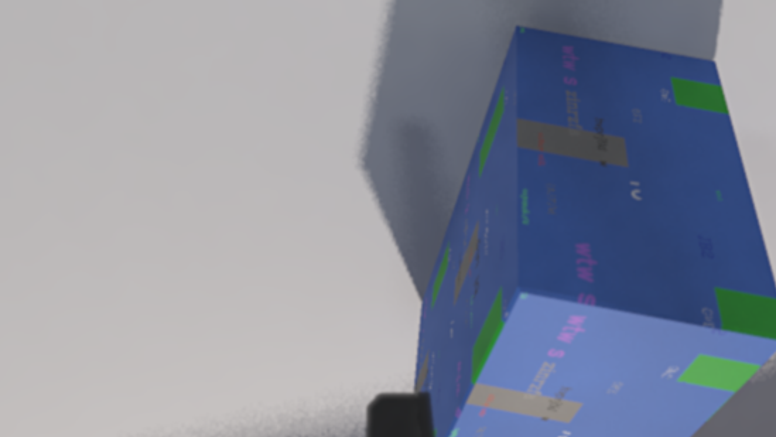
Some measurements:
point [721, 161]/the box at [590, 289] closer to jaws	the box at [590, 289]
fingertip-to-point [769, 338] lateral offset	0.036 meters right
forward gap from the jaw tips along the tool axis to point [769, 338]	0.039 meters
